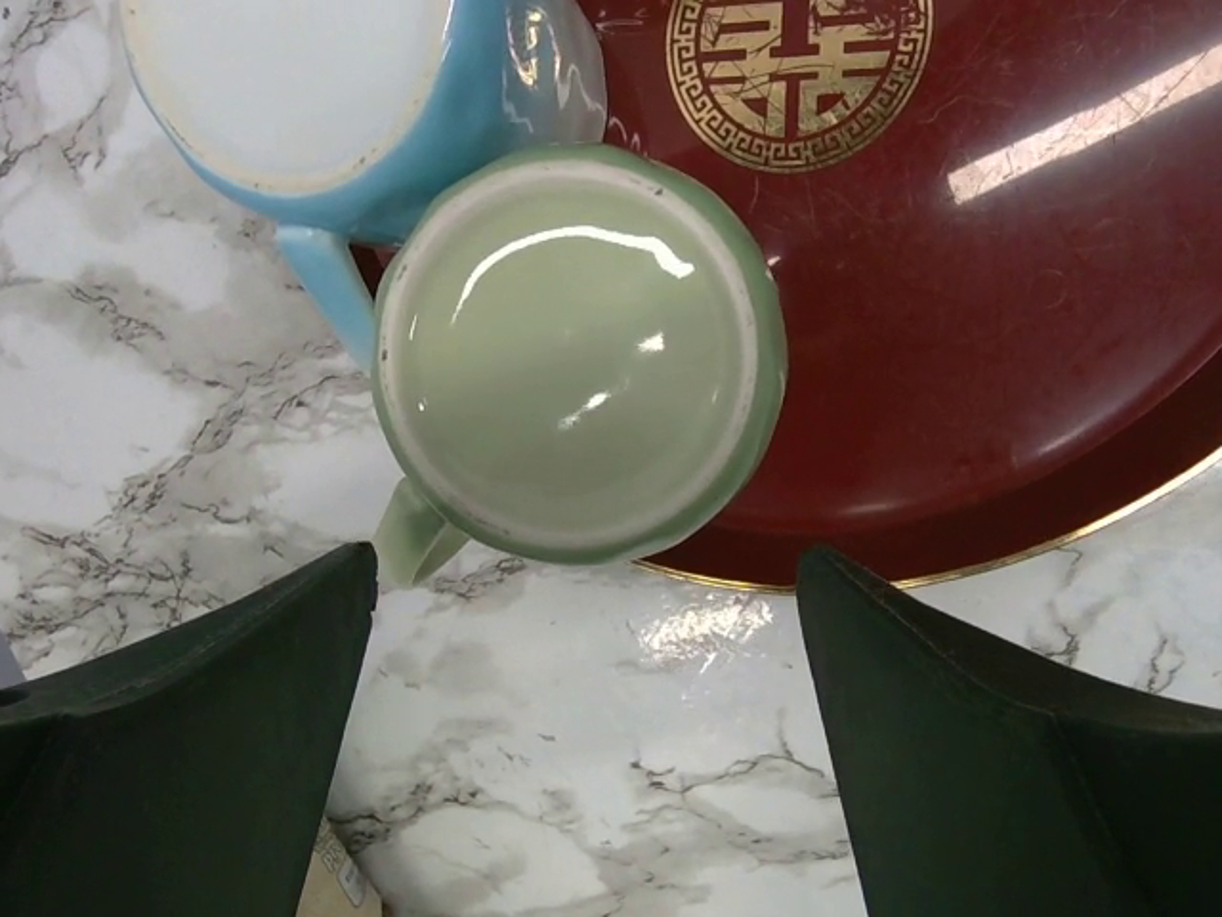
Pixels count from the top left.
Looking at this image, is the mug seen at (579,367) too wide for a gripper whose fingers open to 200 millimeters? -> no
hey, quick one: if someone slid the red tray seen at (974,186) over to the mug, would it be getting closer to the camera or farther from it? -> closer
Imagine someone sliding the mug over to the red tray seen at (974,186). Right or left, in the image? -> right
If the robot picked up the red tray seen at (974,186), which way would it have to carry it in the image to reach the mug, down or up? -> down
